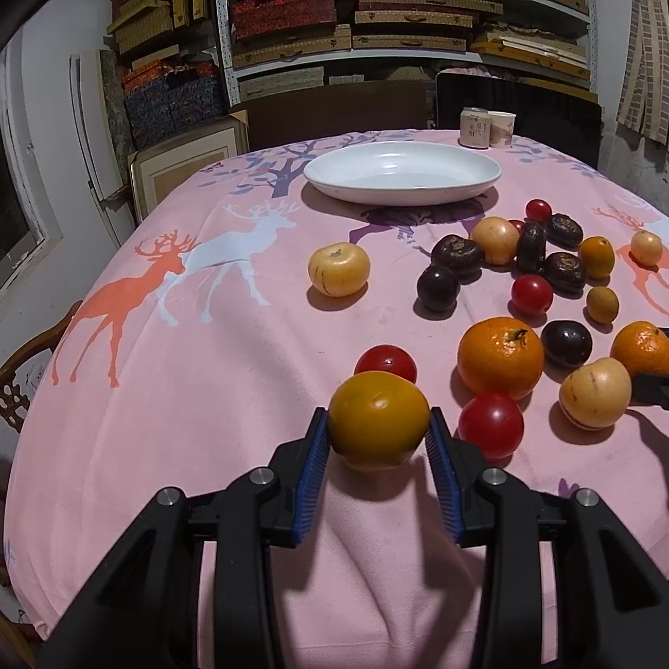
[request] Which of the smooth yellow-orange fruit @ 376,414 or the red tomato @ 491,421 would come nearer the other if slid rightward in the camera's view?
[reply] the smooth yellow-orange fruit
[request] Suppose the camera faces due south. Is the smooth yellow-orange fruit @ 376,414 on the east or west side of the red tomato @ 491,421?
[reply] east
